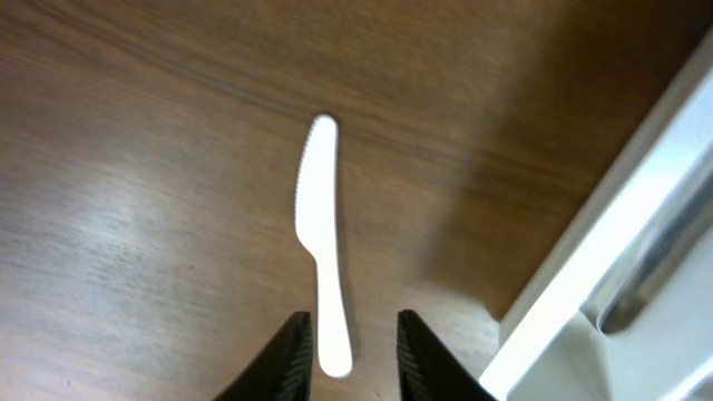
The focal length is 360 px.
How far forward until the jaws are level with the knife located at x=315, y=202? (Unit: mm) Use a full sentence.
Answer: Measured along the approach axis, the fingertips are short of the knife located at x=315, y=202 by 109 mm.
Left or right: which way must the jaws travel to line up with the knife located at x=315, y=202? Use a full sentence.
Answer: The knife located at x=315, y=202 lies to the gripper's left.
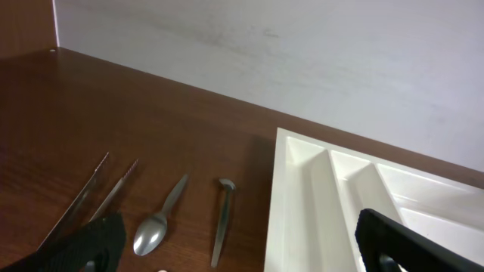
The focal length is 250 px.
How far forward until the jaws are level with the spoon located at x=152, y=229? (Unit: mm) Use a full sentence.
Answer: Measured along the approach axis, the fingertips are short of the spoon located at x=152, y=229 by 116 mm.
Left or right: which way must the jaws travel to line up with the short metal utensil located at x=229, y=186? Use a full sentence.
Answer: The short metal utensil located at x=229, y=186 lies to the gripper's left.
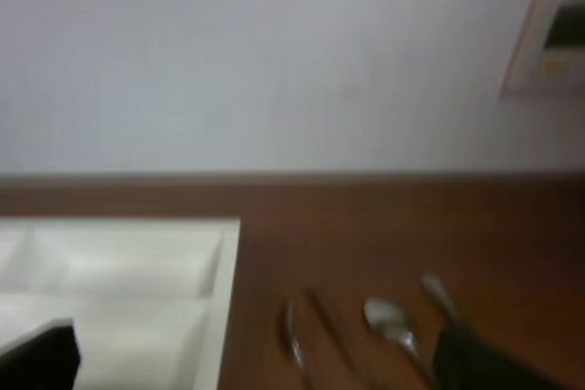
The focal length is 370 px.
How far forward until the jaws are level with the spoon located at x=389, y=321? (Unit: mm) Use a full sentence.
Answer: Measured along the approach axis, the fingertips are short of the spoon located at x=389, y=321 by 232 mm.
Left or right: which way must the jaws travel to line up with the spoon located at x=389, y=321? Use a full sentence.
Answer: The spoon located at x=389, y=321 lies to the gripper's right.
